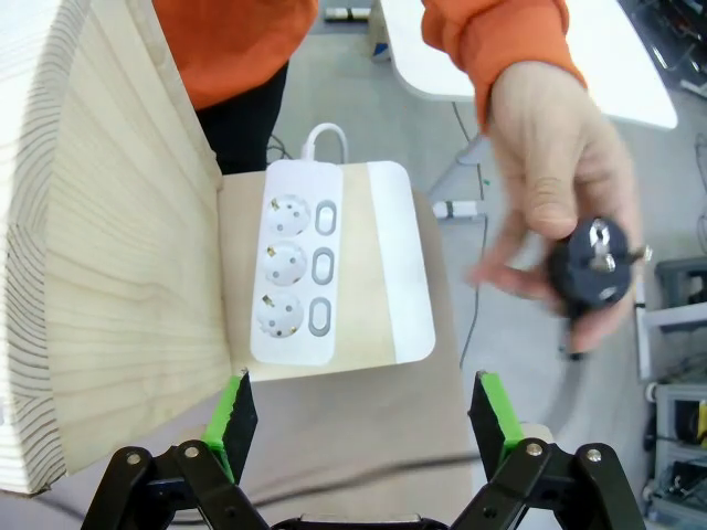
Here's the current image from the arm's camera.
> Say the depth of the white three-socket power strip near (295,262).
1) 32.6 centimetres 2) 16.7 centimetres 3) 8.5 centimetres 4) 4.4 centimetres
1) 32.6 centimetres
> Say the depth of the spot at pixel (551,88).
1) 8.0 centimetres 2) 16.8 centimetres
2) 16.8 centimetres
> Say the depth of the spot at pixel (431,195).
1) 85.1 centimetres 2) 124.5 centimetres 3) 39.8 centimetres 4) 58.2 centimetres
2) 124.5 centimetres
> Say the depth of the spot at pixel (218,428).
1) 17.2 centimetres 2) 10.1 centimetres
2) 10.1 centimetres
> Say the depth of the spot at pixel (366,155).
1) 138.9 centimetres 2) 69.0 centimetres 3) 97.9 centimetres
1) 138.9 centimetres
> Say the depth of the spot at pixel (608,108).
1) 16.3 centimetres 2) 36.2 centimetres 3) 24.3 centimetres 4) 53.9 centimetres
4) 53.9 centimetres
